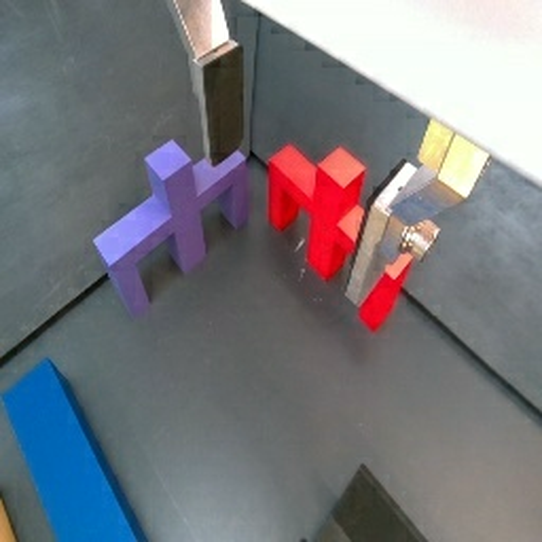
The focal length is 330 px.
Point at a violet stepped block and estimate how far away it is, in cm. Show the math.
Position in the image: (181, 189)
Edges: (106, 268), (238, 153)
Apparent size = sqrt((238 - 106)^2 + (268 - 153)^2) = 175 px
True size ≈ 15.5 cm
Depth = focal length * true size / apparent size = 330 * 15.5 / 175 = 29.2 cm
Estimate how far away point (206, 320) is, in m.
0.331
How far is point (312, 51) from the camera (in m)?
0.390
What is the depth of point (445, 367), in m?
0.307
